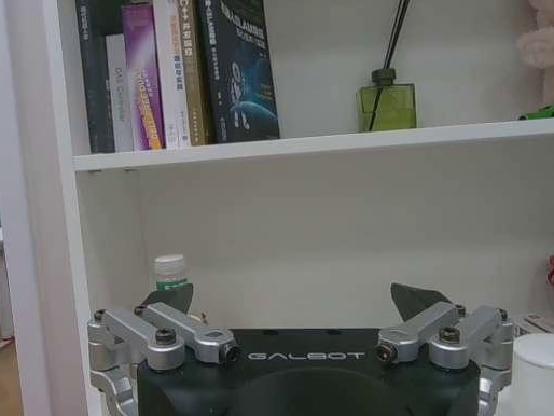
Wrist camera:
The camera sees the surface at (375, 283) at a depth of 772mm.
Along the camera's viewing axis, the surface at (544, 215) is 761mm out.
The image puts the surface at (462, 11) at a depth of 727mm.
